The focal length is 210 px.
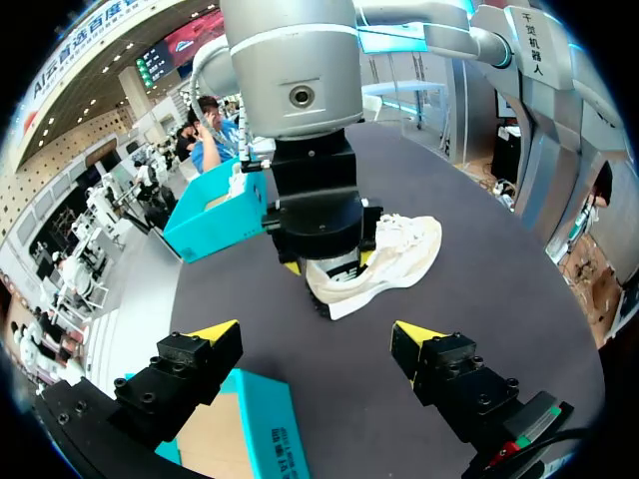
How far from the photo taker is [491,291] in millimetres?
294

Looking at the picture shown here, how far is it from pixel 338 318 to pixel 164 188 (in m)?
1.655

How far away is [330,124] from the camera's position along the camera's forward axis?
0.125m

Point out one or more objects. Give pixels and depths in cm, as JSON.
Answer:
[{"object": "shoe", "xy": [400, 254], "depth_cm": 33.0}]

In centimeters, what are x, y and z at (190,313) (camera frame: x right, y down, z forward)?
(-33.3, 18.1, 46.0)

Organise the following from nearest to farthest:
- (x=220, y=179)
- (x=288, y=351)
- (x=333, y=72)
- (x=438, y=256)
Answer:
(x=333, y=72), (x=288, y=351), (x=438, y=256), (x=220, y=179)

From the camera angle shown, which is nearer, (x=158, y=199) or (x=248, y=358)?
(x=248, y=358)

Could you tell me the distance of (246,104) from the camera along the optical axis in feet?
0.398

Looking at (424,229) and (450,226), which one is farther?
(450,226)

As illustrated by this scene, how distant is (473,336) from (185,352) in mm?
390

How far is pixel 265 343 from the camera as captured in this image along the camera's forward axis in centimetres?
36.5

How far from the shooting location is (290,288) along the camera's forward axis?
438mm

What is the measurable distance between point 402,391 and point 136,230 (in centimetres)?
184.2

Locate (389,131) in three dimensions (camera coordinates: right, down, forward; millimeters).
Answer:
(347, -544, 867)

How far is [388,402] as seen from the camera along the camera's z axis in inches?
9.49

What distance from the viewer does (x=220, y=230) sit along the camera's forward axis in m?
0.546

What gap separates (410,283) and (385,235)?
0.357 ft

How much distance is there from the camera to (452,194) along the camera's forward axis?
489mm
